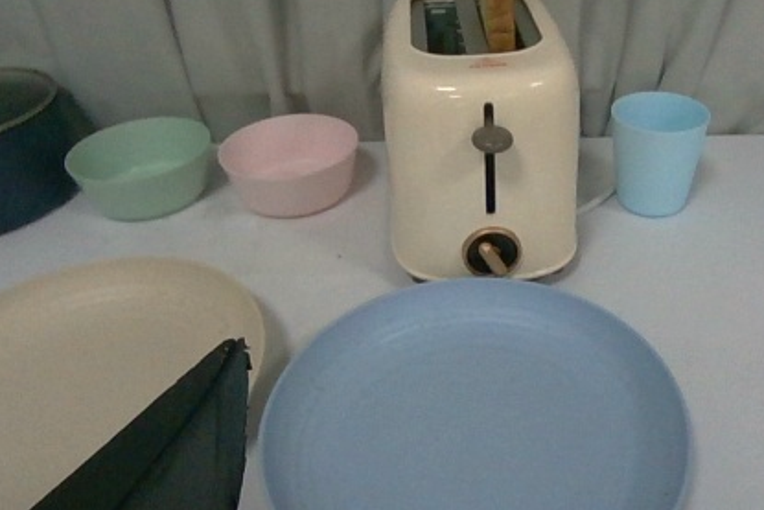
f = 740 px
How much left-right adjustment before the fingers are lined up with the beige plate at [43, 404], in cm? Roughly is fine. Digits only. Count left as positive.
26
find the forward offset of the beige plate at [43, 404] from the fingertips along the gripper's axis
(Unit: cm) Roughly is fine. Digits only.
23
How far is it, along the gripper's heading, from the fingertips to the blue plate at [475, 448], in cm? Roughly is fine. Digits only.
20
